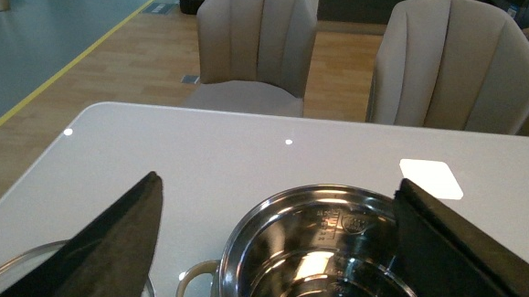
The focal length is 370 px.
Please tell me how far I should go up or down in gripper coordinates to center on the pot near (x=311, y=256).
Down: 0.277 m.
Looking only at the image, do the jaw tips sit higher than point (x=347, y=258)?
Yep.
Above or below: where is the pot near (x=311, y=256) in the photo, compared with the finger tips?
Below.
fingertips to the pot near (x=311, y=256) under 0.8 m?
Yep.
